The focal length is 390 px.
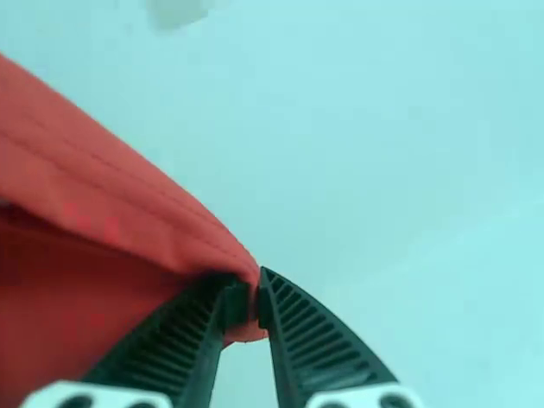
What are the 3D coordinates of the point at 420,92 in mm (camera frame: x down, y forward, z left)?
(-142, 491, -188)

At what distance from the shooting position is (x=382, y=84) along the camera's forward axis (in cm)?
48.3

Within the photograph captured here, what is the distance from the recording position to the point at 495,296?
592 mm

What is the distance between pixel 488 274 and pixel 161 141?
0.504 meters

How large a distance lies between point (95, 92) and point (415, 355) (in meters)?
0.587

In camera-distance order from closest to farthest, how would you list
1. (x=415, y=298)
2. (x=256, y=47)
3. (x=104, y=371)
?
(x=104, y=371) < (x=256, y=47) < (x=415, y=298)

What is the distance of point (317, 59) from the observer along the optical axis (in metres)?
0.466

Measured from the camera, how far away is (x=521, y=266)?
1.907ft

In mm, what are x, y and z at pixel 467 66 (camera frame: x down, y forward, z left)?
(-172, 485, -245)

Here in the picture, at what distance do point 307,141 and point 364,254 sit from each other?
0.186 meters

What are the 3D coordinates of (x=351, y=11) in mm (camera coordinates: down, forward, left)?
(-224, 455, -92)

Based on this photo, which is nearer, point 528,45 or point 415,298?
point 528,45

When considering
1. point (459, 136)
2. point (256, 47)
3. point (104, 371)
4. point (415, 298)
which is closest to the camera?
point (104, 371)

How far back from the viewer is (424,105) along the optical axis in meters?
0.497

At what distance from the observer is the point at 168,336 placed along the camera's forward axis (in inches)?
3.66

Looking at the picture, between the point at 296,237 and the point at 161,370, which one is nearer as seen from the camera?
the point at 161,370

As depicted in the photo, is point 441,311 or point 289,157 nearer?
point 289,157

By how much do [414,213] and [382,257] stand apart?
0.077m

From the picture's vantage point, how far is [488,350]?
617mm

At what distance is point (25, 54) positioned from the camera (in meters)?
0.431

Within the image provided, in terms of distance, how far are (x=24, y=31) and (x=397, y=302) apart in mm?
588

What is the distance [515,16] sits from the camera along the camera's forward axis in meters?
0.468

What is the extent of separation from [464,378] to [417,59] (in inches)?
19.82
